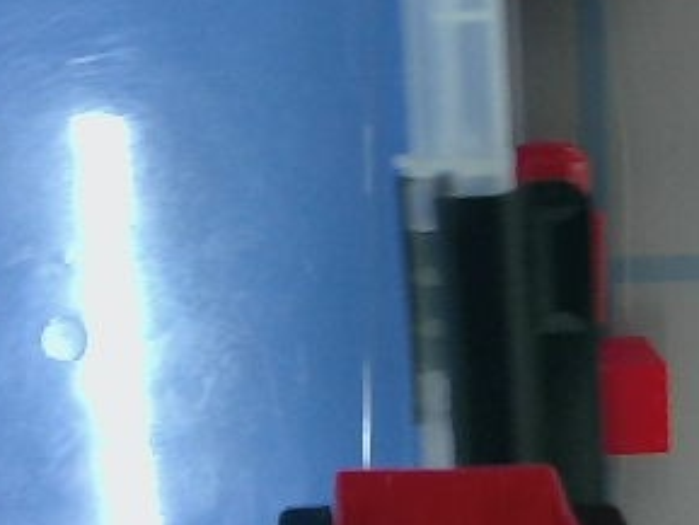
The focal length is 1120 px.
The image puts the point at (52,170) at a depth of 0.380 m.
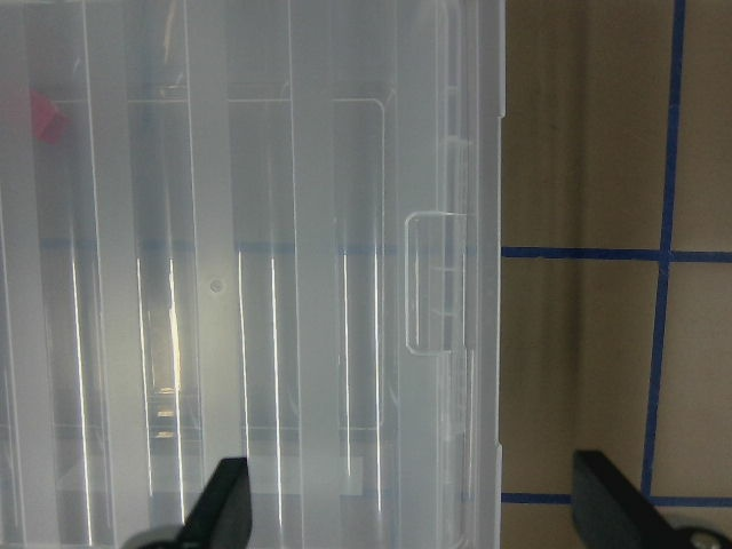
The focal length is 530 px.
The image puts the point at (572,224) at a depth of 0.487 m.
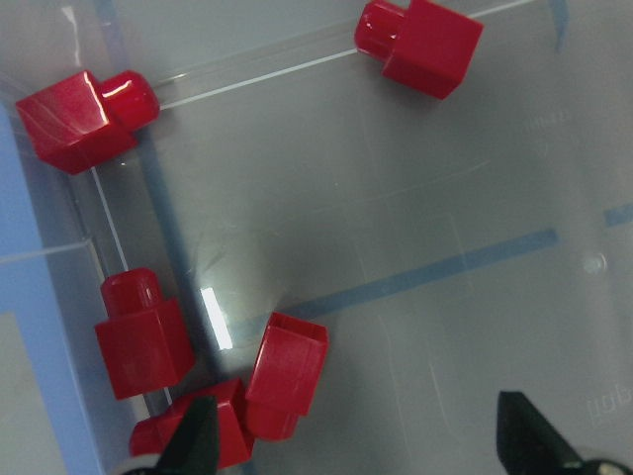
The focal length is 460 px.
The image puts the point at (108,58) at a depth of 0.239 m.
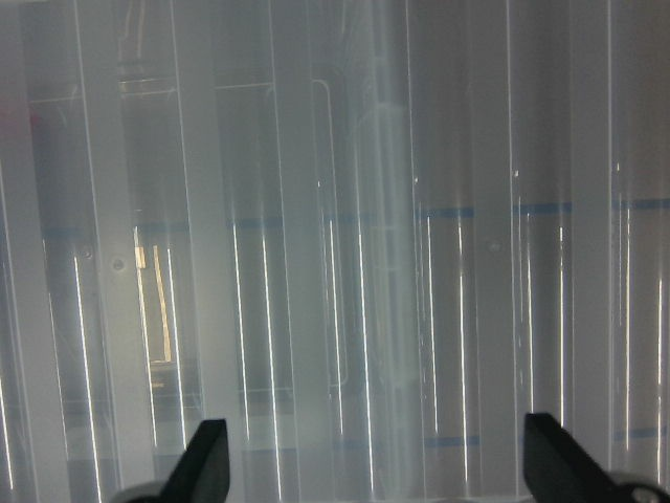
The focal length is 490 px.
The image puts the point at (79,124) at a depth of 0.471 m.
